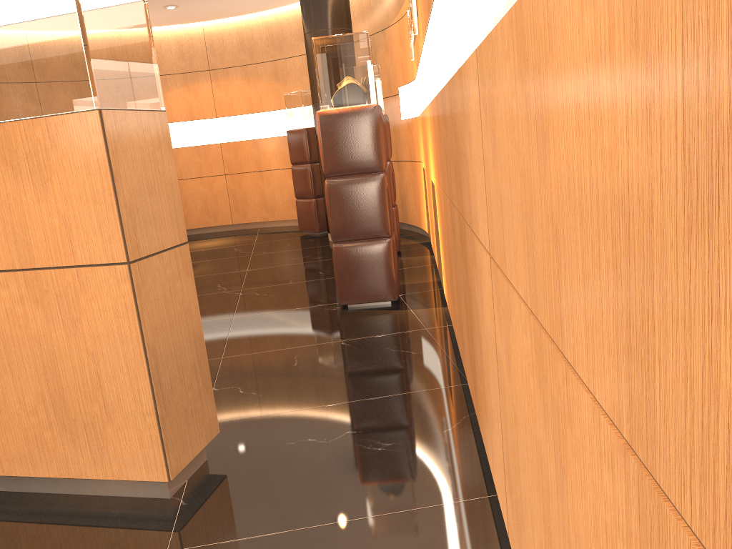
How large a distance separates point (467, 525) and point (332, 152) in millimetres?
3122

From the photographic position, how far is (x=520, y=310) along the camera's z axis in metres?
1.23

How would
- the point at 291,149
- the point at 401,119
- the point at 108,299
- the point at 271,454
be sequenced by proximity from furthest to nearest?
the point at 291,149, the point at 401,119, the point at 271,454, the point at 108,299

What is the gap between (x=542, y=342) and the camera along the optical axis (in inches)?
40.9

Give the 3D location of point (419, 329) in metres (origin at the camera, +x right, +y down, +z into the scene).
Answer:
(0.36, 0.36, 4.20)

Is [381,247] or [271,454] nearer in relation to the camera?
[271,454]

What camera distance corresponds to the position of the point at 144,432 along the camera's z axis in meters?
2.32

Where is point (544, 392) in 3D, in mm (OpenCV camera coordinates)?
(298, 198, 1060)

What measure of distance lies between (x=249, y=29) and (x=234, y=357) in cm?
733

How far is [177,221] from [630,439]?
7.01ft

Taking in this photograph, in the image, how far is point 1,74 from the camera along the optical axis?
6.98 ft

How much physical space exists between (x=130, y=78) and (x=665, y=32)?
2.13 m

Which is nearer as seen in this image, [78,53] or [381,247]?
[78,53]

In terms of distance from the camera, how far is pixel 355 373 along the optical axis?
3523mm

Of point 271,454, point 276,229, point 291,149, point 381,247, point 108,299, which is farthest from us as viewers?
point 276,229

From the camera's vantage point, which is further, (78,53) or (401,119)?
(401,119)

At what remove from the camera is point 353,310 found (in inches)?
190

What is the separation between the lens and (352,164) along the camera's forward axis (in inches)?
182

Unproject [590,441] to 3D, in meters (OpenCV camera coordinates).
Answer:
(0.28, 0.21, 0.79)

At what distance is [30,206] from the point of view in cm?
221

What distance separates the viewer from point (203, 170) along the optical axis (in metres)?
10.5

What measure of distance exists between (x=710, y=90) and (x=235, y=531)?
214 cm

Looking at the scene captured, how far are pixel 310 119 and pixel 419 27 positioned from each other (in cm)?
436
